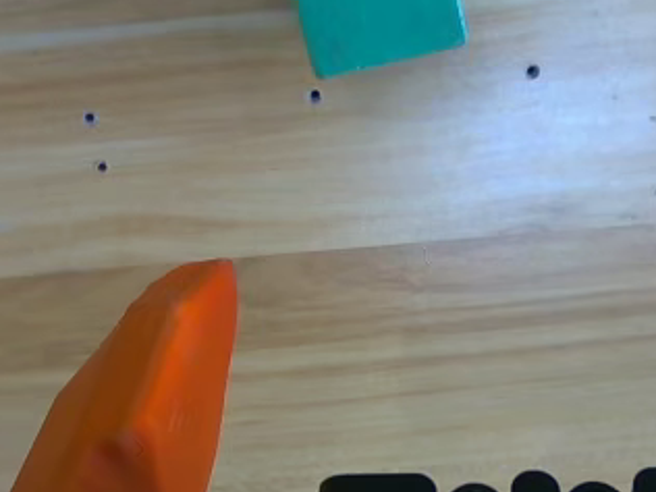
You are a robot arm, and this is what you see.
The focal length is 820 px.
Estimate how far from the lens the point at 513,129 is. Tell me briefly. -> About 0.253 m from the camera.
Distance between the point at 513,129 and the point at 264,123 please
Tell me briefly. -> The distance is about 0.078 m.
Estimate the distance from the camera to the point at 206,241. Tell me briefly. -> It's 0.276 m away.
What's the spatial distance between the point at 165,140 and the point at 206,241? Tell me briefly. -> They're about 0.036 m apart.
Does the point at 264,123 fall at a range of less than 0.2 m from the camera? -> nope
How far away from the viewer does the point at 165,140 sit? Tell me briefly. -> 0.262 m.
